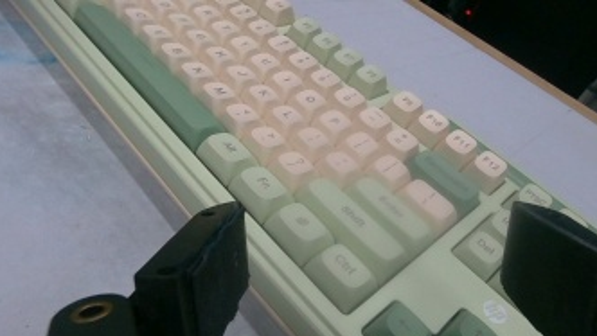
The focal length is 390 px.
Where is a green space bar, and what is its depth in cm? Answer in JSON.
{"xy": [193, 121], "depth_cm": 16.8}
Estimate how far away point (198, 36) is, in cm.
21.4
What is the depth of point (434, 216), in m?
0.168
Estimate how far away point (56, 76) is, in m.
0.203
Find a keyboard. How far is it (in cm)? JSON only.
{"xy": [270, 121], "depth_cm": 18.6}
